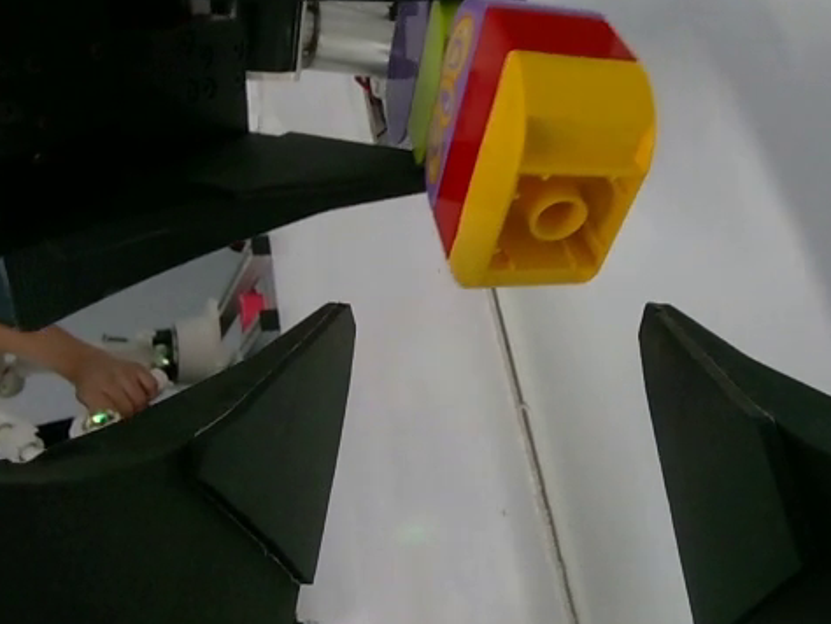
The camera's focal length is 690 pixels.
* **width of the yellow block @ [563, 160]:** 3.5 centimeters
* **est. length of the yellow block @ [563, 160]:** 5.4 centimeters
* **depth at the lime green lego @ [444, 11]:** 18.5 centimeters
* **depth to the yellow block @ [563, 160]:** 13.9 centimeters
